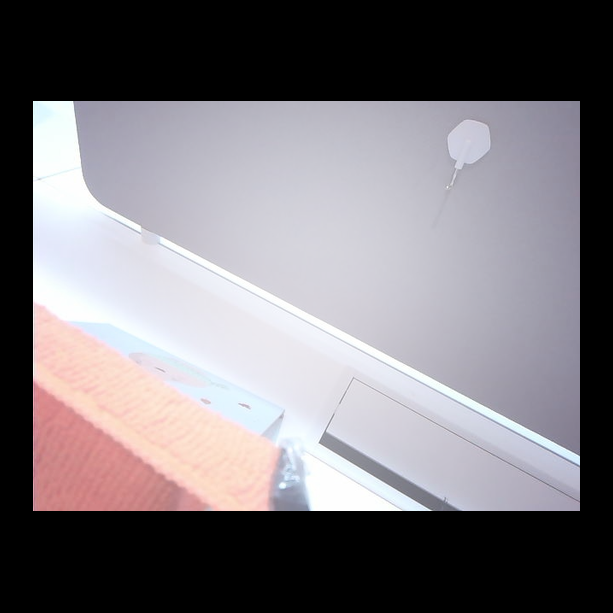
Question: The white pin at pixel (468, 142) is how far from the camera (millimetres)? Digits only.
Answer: 290

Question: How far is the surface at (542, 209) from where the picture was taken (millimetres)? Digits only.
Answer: 293

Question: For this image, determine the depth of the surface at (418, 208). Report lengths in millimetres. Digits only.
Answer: 332

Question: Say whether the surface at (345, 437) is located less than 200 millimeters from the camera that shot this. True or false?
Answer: False

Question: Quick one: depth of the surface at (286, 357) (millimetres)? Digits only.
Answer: 422

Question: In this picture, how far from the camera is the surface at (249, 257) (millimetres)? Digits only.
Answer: 445

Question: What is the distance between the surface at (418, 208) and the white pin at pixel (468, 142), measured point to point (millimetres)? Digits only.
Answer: 62

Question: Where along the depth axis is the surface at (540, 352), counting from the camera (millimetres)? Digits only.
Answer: 354

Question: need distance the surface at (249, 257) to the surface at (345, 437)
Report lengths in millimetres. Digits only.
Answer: 221

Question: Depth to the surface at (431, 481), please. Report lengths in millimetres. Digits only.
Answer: 354

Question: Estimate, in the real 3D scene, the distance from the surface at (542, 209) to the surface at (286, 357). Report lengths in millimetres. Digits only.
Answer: 271

